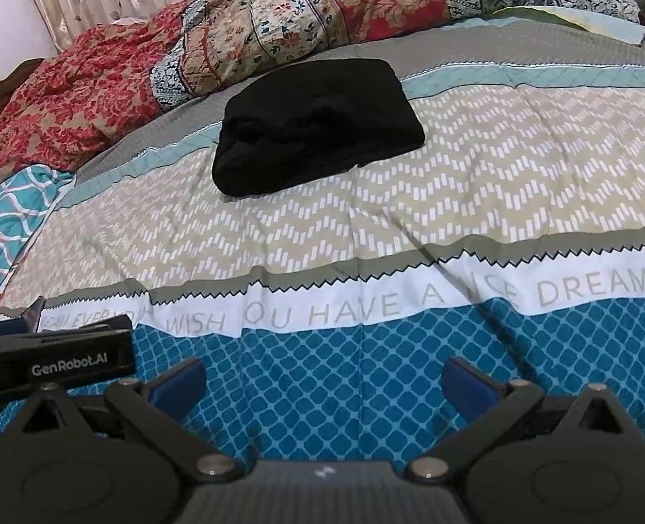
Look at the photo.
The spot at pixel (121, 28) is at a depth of 89cm.
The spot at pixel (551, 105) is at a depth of 33cm.
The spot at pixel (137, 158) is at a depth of 61cm.
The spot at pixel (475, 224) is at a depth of 25cm.
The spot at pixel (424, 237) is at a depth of 26cm.
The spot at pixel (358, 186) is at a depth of 34cm.
